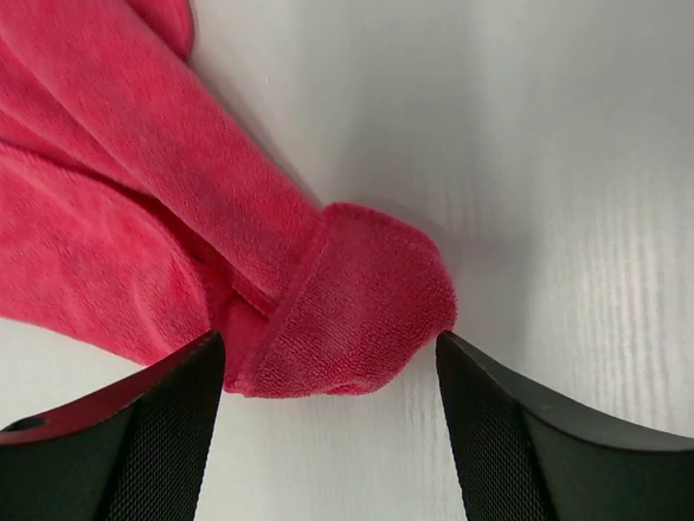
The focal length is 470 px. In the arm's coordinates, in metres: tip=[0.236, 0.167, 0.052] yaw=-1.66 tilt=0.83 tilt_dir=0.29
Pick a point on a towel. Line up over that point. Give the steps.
Towel: pixel (354, 308)
Going straight down, the gripper lands at: (341, 332)
Error right in the image ≈ 0.004 m
Error up in the image ≈ 0.008 m
Image right, in the arm's axes = (cos(yaw), sin(yaw)) = (cos(-1.66), sin(-1.66)) = (-0.089, -0.996)
Image up, in the arm's axes = (-sin(yaw), cos(yaw)) = (0.996, -0.089)
Move = error right × image right + error up × image up = 0.004 × (-0.089, -0.996) + 0.008 × (0.996, -0.089) = (0.008, -0.005) m
Target = tip + move = (0.236, 0.167) + (0.008, -0.005) = (0.244, 0.162) m
Distance to move = √(0.008² + (-0.005)²) = 0.009 m
Lined up to begin with (within 0.02 m)? 0.009 < 0.02, so yes
